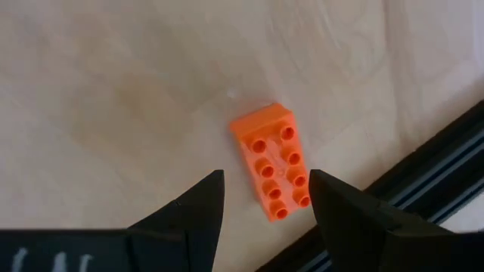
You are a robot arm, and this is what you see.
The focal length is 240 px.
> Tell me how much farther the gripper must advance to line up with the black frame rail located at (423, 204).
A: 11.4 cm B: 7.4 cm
B
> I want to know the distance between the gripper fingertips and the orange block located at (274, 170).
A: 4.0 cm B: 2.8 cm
B
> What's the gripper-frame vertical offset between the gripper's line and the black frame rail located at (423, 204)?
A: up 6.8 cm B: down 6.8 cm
B
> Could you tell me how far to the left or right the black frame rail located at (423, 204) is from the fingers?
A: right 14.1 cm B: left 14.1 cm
A
